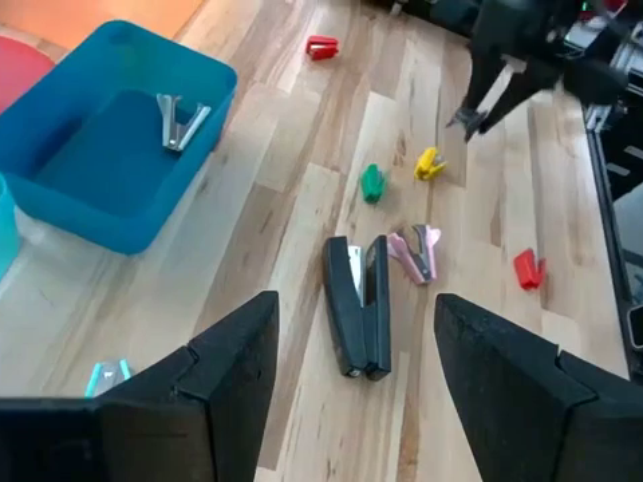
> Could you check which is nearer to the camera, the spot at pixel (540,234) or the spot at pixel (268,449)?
spot at pixel (268,449)
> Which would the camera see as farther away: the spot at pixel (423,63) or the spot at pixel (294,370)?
spot at pixel (423,63)
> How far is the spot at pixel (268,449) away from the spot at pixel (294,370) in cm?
5.9
